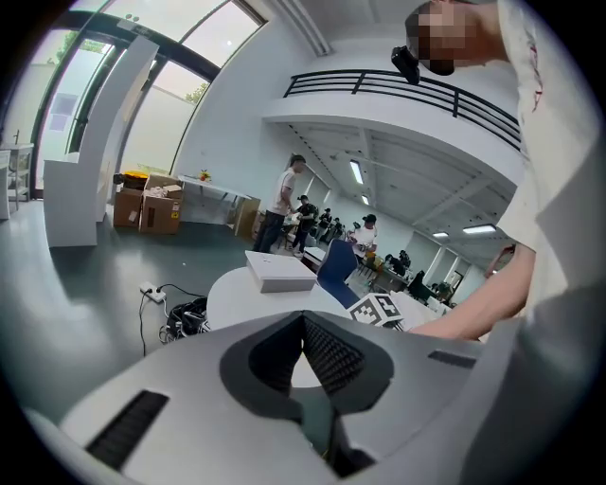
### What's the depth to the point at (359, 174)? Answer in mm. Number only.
3072

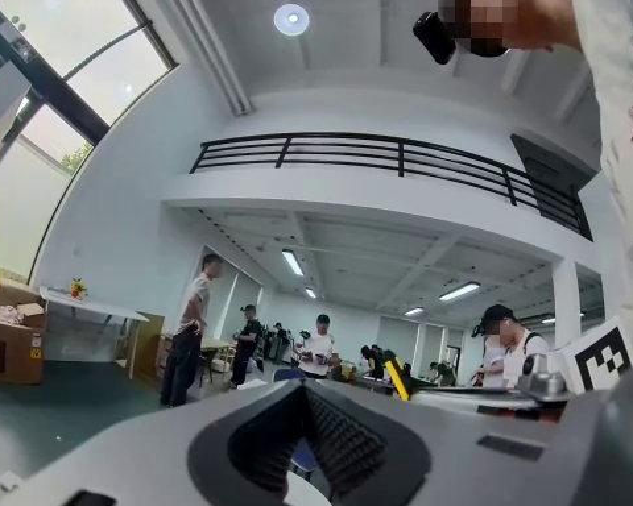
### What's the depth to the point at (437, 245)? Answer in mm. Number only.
2448

